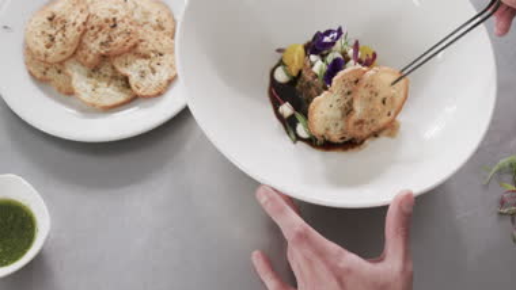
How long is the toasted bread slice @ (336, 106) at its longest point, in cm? close to 7.5 cm
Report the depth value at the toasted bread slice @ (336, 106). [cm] Looks like 69.1 cm.
